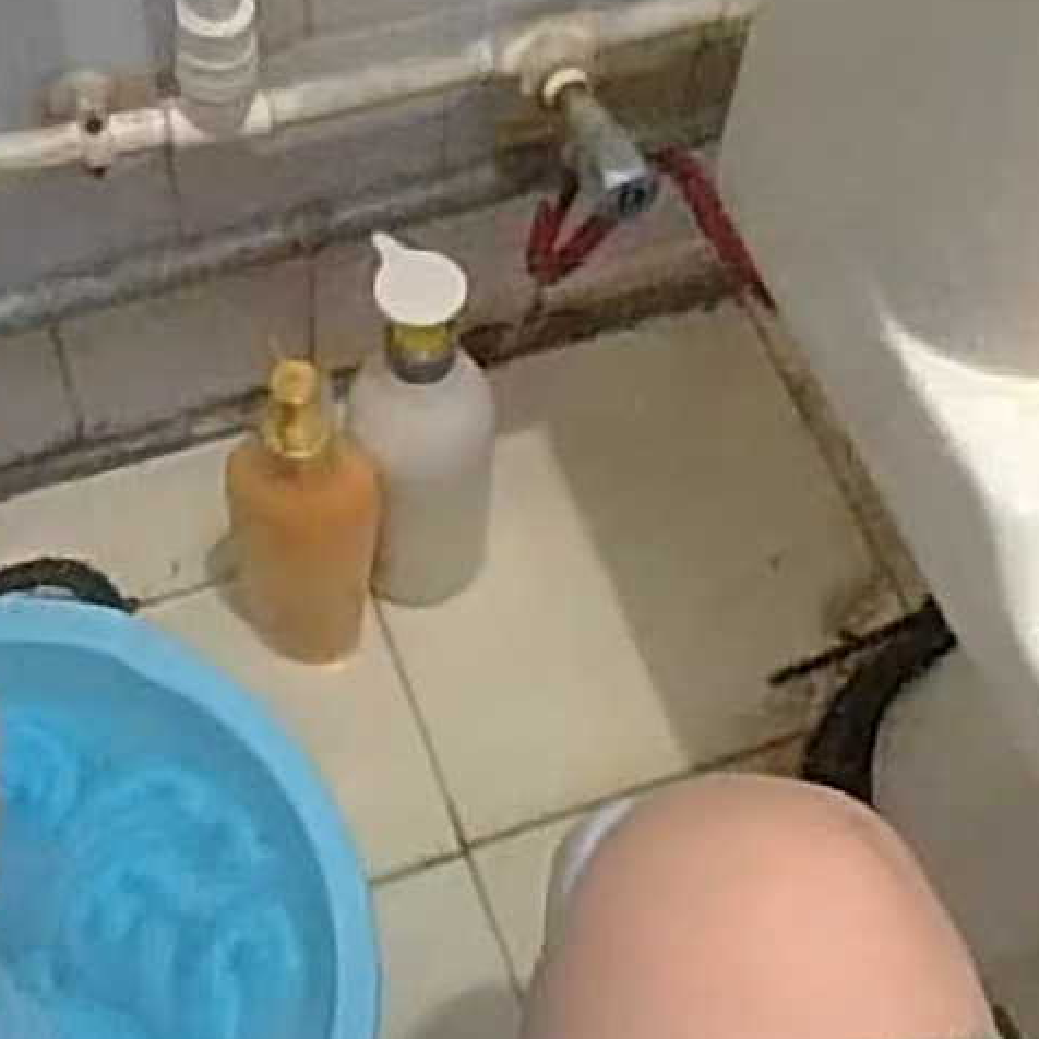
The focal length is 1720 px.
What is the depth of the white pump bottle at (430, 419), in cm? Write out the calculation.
Edges: (421, 247), (421, 607)
Physical size: about 19.4 cm
Size in the image = 607 - 247 = 360 px
Distance from the camera = focal length * physical size / size in the image = 1720 * 19.4 / 360 = 92.7 cm
